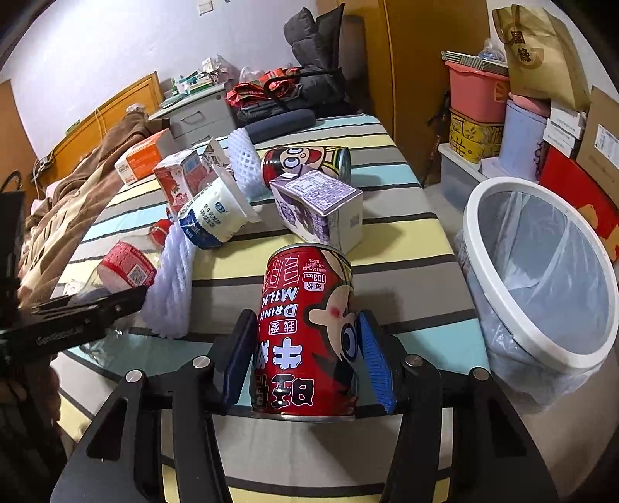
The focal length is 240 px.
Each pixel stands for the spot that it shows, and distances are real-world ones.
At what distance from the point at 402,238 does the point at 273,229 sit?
118 mm

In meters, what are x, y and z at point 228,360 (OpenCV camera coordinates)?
(-0.026, 0.036, 0.073)

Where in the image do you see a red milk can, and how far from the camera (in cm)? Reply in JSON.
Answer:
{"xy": [306, 321], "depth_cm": 9.2}

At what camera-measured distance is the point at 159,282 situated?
0.527ft

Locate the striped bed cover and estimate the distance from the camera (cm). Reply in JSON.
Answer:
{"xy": [406, 248], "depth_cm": 18.0}

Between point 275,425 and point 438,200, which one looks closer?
point 275,425

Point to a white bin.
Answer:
[515, 184]

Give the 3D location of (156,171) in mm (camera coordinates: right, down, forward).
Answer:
(-174, -100, 229)

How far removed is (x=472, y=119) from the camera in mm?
582

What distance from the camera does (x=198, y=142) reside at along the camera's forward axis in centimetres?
95.9

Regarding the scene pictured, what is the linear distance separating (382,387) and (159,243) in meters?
0.22

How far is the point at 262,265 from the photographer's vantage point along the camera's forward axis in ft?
0.65

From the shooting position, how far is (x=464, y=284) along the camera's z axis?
14.8 cm

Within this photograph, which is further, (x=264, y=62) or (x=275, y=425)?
(x=264, y=62)

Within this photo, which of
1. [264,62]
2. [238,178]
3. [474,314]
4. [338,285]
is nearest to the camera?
[338,285]

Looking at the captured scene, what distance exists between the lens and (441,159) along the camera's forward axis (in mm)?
843

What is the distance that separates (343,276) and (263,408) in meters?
0.07

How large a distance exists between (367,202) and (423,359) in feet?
0.59

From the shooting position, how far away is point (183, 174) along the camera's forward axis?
22.8cm

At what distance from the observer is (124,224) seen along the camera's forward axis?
0.30 metres

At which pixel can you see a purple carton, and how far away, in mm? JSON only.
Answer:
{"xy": [321, 205], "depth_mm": 152}
